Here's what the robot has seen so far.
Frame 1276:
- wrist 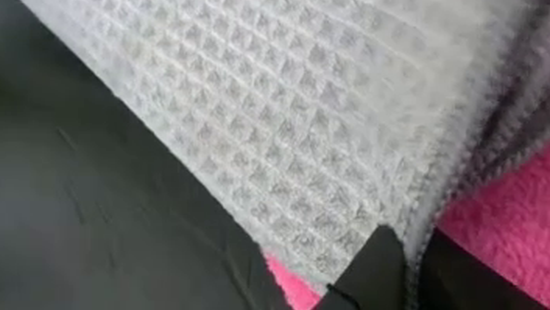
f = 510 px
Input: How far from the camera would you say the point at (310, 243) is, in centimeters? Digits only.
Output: 12.8
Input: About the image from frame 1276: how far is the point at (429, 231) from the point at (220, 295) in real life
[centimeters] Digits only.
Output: 8.5
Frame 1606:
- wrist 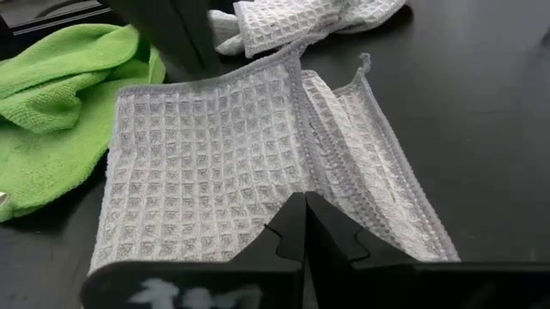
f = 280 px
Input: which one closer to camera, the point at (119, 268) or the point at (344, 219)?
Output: point at (119, 268)
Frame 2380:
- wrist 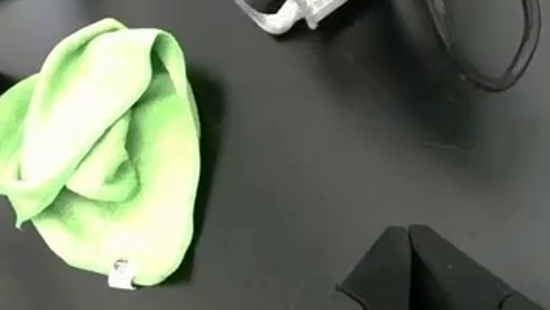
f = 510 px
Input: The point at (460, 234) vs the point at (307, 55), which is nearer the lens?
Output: point at (460, 234)
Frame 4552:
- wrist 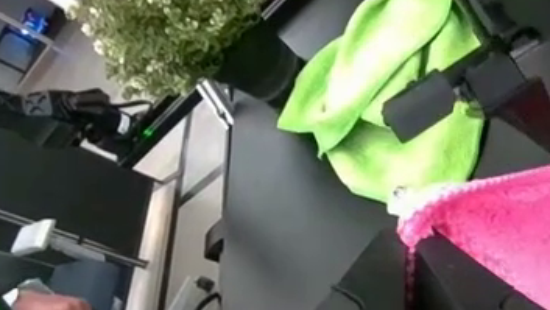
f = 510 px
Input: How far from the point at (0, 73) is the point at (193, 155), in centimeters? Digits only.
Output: 284.8
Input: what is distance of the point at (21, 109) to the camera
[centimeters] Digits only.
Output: 73.2
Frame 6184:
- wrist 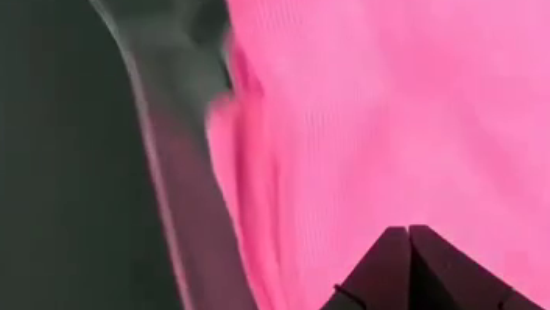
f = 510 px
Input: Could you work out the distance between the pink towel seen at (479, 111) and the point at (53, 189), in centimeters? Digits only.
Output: 19.0
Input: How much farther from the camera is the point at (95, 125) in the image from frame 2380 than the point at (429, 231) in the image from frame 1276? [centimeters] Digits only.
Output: 29.8
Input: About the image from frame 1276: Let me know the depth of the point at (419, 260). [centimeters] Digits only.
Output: 8.5
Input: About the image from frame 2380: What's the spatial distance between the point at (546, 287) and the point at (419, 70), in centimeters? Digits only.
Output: 15.5
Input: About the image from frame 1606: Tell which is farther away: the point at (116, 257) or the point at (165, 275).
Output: point at (116, 257)
